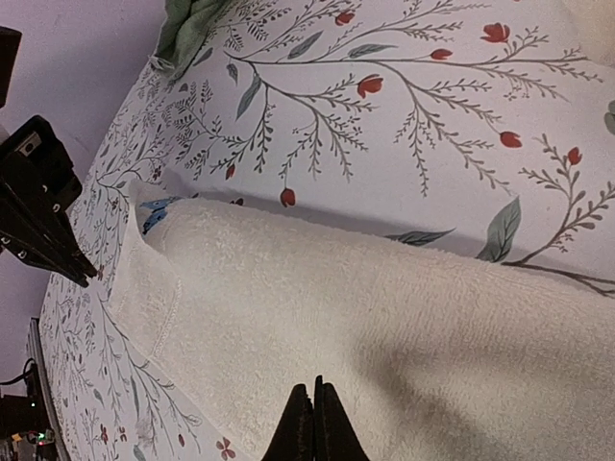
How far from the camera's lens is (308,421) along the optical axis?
0.073m

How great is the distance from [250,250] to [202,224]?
0.041 meters

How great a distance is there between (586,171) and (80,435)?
466 mm

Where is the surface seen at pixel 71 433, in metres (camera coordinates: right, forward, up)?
(-0.285, 0.266, -0.246)

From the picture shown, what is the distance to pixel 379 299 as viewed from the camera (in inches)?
4.54

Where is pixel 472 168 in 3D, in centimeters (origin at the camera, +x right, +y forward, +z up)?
(6.5, 11.9, 2.4)

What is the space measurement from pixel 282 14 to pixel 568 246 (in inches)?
10.41

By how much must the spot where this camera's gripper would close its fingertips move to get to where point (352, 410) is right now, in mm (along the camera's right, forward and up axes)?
(15, 19, -18)

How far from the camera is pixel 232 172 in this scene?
20.4cm

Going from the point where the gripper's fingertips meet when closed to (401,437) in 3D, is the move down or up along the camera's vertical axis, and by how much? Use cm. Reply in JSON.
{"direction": "down", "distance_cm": 2.4}

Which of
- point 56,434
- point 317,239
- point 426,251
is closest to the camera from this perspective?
point 426,251

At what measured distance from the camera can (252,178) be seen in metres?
0.190

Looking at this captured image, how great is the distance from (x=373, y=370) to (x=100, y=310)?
28.1cm

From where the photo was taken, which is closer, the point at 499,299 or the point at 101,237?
the point at 499,299

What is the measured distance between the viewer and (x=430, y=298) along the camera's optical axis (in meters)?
0.105

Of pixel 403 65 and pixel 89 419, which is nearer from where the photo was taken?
pixel 403 65

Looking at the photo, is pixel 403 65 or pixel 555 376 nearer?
pixel 555 376

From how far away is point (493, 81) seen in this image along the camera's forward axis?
12.2cm

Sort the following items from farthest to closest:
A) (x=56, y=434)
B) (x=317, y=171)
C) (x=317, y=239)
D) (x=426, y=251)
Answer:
(x=56, y=434) → (x=317, y=171) → (x=317, y=239) → (x=426, y=251)

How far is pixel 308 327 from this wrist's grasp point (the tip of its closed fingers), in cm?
4.1

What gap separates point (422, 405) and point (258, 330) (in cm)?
8.3

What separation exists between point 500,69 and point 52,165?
0.272 m

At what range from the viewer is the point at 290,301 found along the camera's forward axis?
13.9cm

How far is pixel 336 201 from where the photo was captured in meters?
0.152

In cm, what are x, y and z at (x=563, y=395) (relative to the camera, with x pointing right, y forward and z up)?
(7.9, 7.1, -5.2)

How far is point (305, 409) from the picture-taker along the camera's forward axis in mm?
76

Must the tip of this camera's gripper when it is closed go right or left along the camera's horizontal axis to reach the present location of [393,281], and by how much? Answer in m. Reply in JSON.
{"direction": "right", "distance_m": 0.029}
